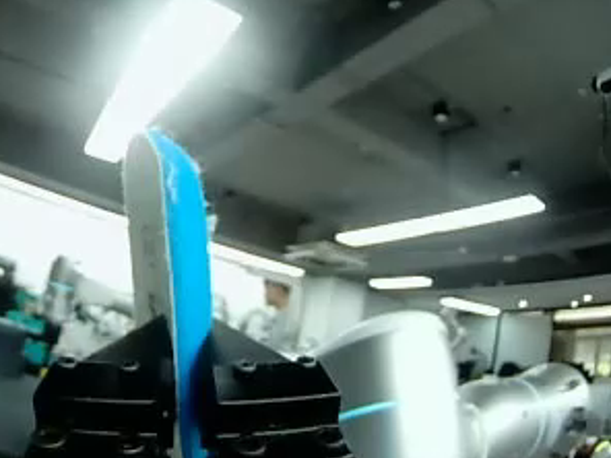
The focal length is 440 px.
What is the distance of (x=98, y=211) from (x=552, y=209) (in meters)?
5.460

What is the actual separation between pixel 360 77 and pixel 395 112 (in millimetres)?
953

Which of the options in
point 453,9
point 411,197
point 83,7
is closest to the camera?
point 453,9

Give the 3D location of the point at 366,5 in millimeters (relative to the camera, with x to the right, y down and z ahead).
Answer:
(417, -1262, 2300)

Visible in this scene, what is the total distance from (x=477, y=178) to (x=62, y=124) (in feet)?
14.036

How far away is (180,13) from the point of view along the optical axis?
1.860 meters

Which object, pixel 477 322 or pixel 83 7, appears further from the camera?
pixel 477 322

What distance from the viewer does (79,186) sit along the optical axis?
4.499 metres

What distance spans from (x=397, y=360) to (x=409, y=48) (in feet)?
7.011

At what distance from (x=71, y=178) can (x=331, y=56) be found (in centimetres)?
346.3

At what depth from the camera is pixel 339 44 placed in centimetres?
247.7

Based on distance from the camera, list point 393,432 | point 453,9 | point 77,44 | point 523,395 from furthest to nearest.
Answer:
1. point 77,44
2. point 453,9
3. point 523,395
4. point 393,432

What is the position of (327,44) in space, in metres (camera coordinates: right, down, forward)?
(0.177, -1.136, 2.577)

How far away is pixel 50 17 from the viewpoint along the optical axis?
2467mm

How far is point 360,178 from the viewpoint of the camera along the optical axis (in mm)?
4354

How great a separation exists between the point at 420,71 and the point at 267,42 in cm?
107.4

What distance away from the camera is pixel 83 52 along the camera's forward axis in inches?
112.37

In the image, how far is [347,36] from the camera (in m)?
2.413

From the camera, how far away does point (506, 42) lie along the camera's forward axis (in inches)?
94.29

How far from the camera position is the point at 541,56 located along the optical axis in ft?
7.986

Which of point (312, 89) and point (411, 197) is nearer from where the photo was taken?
point (312, 89)

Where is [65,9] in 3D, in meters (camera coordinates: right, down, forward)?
(-1.581, -1.497, 2.363)

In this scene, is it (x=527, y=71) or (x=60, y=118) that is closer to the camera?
(x=527, y=71)
